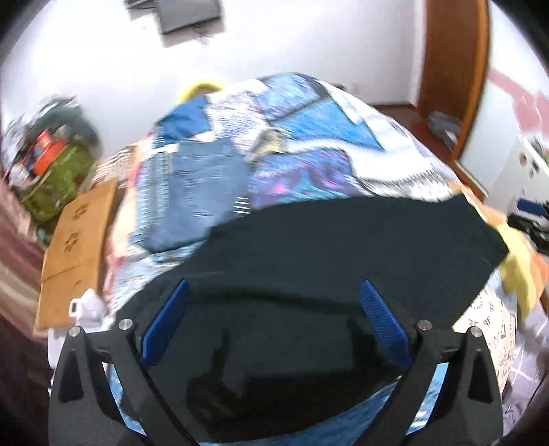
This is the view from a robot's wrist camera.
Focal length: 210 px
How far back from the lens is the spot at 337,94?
Around 57.0cm.
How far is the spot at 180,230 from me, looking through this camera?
Around 38.4cm.
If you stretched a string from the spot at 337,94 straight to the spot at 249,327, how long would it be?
Around 67.9cm.
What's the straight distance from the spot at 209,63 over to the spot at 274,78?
Around 79.5cm.
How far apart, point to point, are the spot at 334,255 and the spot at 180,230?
Around 30.2cm.
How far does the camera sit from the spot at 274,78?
Around 64.9cm.
